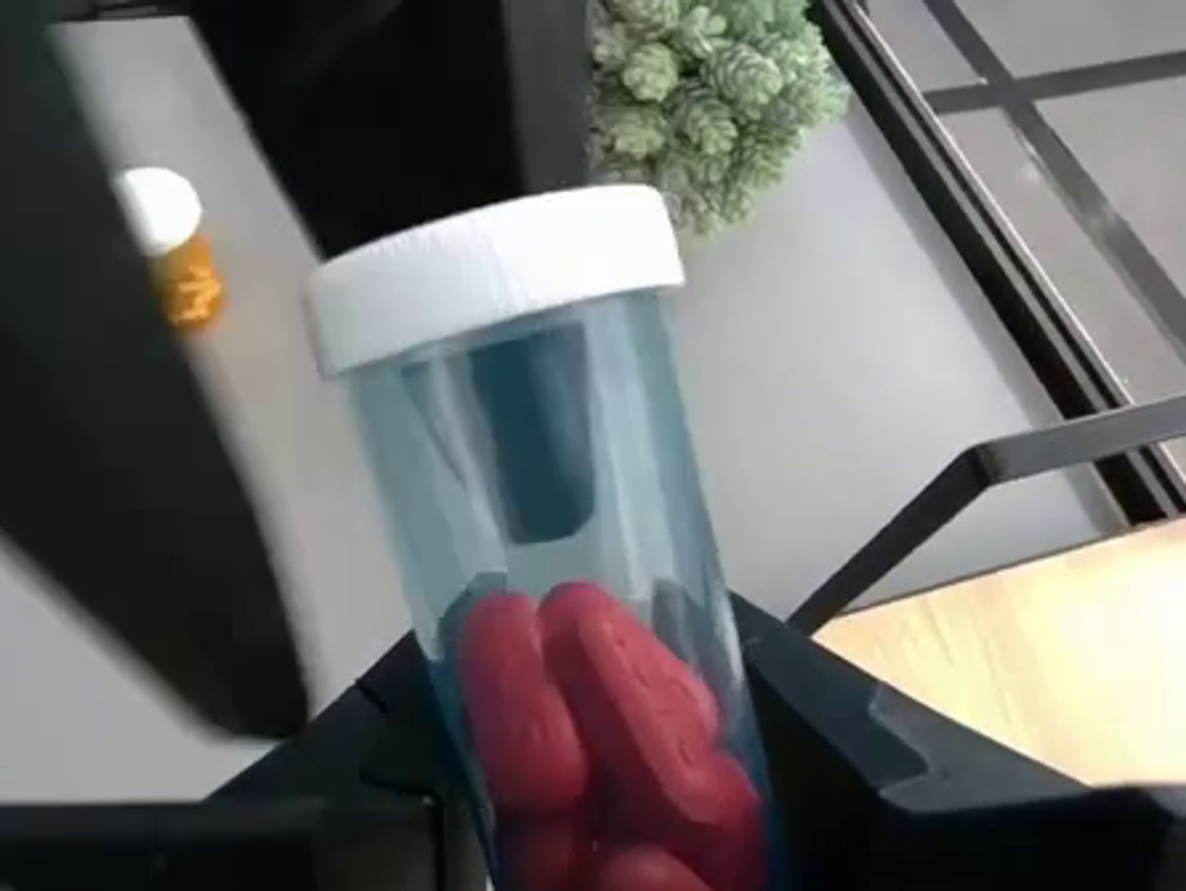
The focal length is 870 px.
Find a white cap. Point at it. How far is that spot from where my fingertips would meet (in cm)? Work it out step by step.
Where the fingertips would meet: at (603, 622), depth: about 10.9 cm
White cap: at (533, 254), depth: about 6.1 cm
Ahead = object depth - fingertip depth = 6.1 - 10.9 = -4.8 cm
Right of the fingertips: about -1.0 cm
Down from the fingertips: about -3.4 cm
Total distance = sqrt(ahead^2 + right^2 + down^2) = sqrt((-4.8)^2 + (-1.0)^2 + (-3.4)^2) = 6.0 cm
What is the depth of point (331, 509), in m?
0.381
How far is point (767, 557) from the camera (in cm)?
38.2
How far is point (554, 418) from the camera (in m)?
0.063
